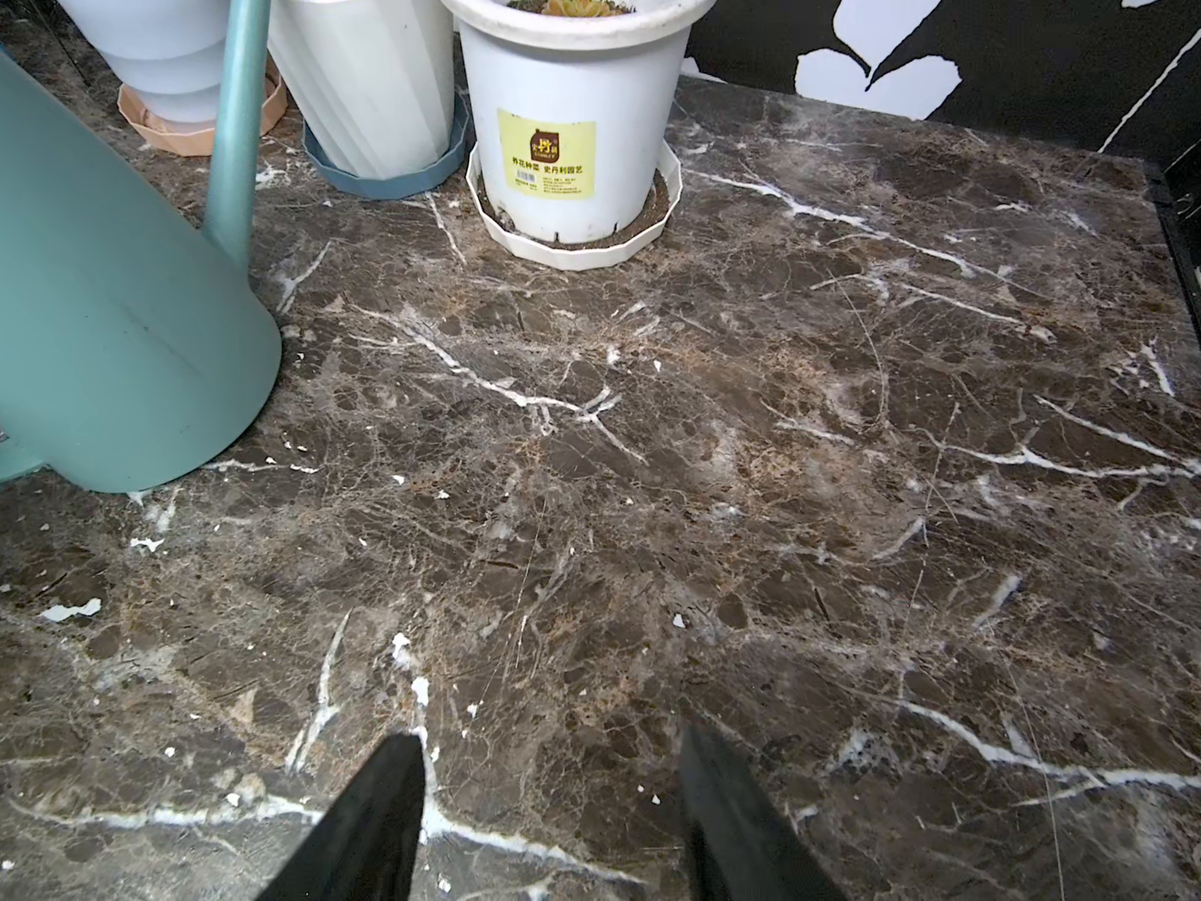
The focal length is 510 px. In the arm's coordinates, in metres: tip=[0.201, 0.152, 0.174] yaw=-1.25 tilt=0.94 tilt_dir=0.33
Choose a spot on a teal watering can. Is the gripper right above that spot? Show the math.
Teal watering can: pixel (88, 317)
Spot straight below the gripper: (552, 747)
Gap right in the picture ≈ -0.207 m
Gap up in the picture ≈ 0.158 m
Picture right, in the arm's axes = (cos(yaw), sin(yaw)) = (cos(-1.25), sin(-1.25)) = (0.315, -0.949)
Picture up, in the arm's axes = (-sin(yaw), cos(yaw)) = (0.949, 0.315)
Move = gap right * picture right + gap up * picture up = -0.207 * (0.315, -0.949) + 0.158 * (0.949, 0.315) = (0.085, 0.246) m
New position = tip + move = (0.201, 0.152) + (0.085, 0.246) = (0.286, 0.398) m
Distance to move = sqrt(0.085^2 + 0.246^2) = 0.260 m
Lined up (within 0.02 m)? 0.260 >= 0.02, so no
